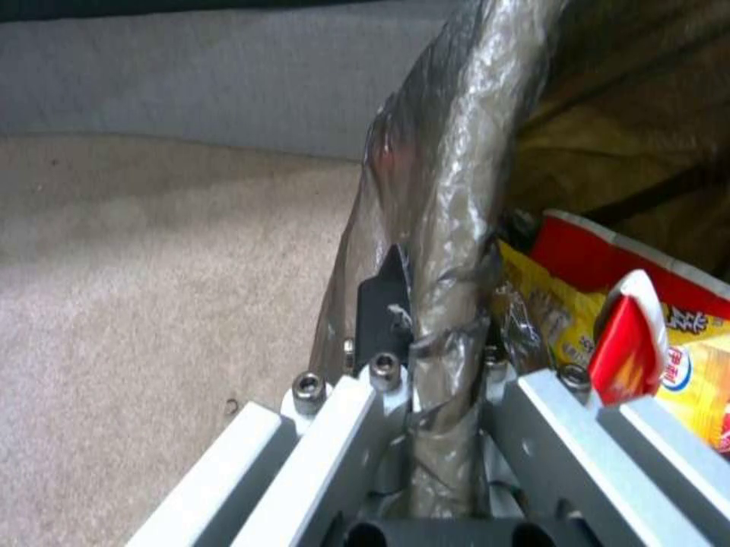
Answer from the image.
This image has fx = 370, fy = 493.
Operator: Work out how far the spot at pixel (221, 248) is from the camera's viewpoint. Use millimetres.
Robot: 482 millimetres
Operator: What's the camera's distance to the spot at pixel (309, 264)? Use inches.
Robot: 18.7 inches
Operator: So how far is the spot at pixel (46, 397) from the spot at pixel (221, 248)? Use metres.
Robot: 0.221 metres
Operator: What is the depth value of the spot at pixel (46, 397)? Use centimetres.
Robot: 39.0 centimetres
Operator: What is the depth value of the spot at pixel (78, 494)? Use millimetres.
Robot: 351 millimetres
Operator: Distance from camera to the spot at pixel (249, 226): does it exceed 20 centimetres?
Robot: Yes
